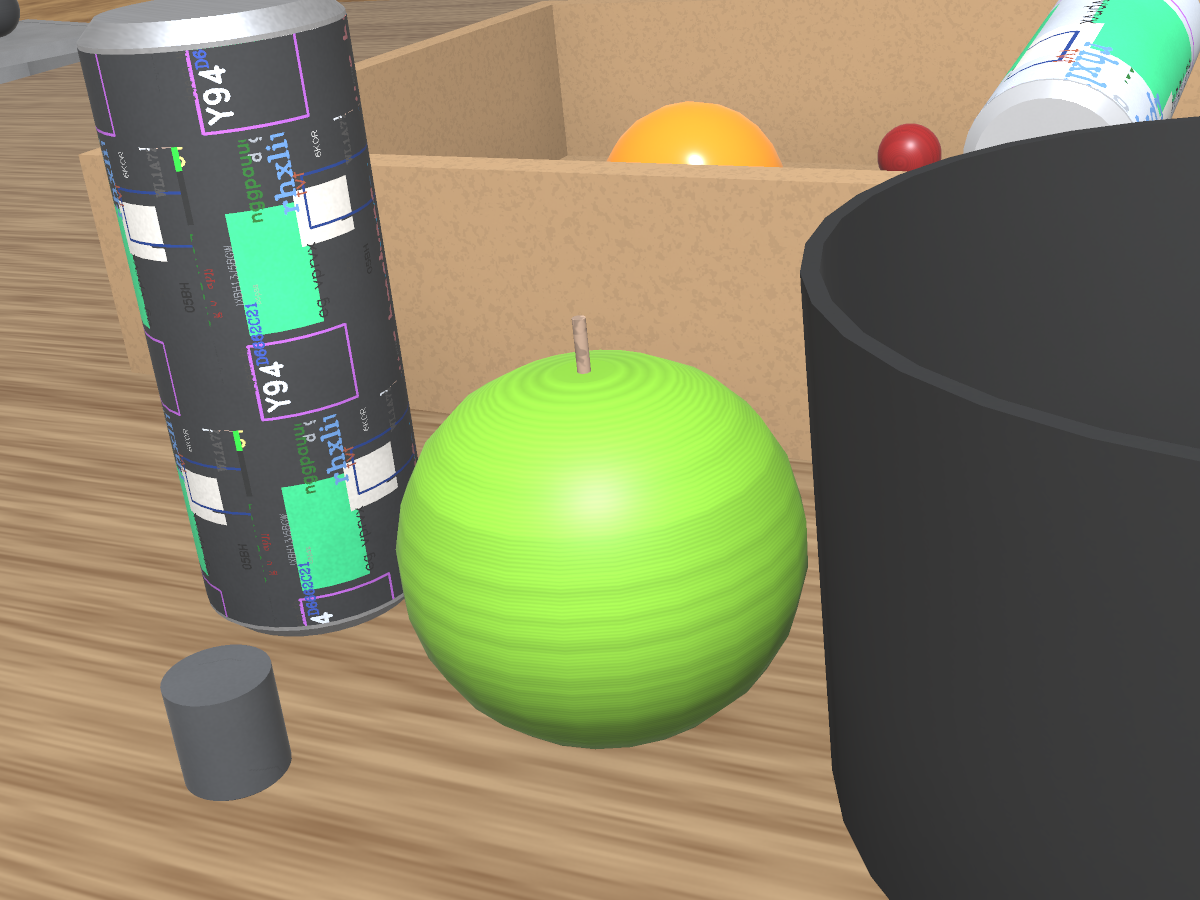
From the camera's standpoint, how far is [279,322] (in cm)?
28.9

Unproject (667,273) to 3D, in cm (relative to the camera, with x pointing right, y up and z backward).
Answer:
(1.8, 4.6, -37.7)

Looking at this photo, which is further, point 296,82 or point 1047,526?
point 296,82

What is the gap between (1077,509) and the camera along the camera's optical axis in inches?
6.54

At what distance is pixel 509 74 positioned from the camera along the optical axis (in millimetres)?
656

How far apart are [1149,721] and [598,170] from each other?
0.24 metres

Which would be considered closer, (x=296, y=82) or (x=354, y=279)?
(x=296, y=82)

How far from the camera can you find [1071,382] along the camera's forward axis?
30.6cm

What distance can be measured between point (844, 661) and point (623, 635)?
0.04m

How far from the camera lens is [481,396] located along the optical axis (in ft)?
0.86

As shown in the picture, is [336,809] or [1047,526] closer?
[1047,526]

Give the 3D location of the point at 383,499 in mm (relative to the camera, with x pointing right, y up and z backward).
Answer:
(-47, -11, -316)

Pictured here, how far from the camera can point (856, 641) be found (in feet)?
0.72

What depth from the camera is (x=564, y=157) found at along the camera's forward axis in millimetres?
708

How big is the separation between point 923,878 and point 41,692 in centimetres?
19.4

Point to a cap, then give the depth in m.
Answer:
(227, 722), 0.264 m

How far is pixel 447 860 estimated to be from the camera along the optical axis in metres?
0.25

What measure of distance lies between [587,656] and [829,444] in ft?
0.18
